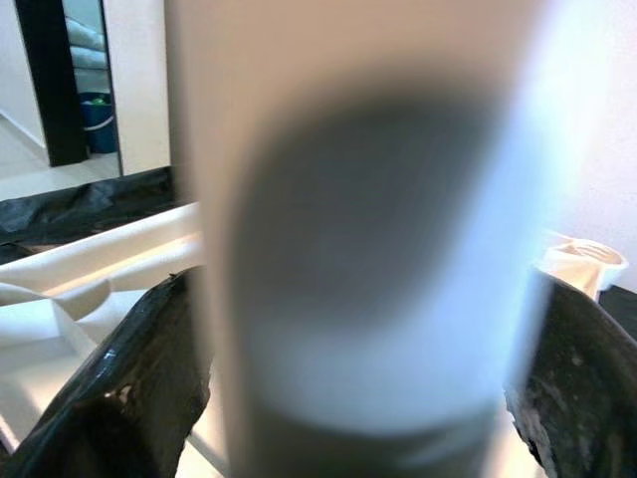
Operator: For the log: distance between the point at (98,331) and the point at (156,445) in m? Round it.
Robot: Around 0.22 meters
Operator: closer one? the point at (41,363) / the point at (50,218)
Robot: The point at (41,363)
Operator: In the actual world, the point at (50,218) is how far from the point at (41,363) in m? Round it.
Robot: Around 0.19 meters
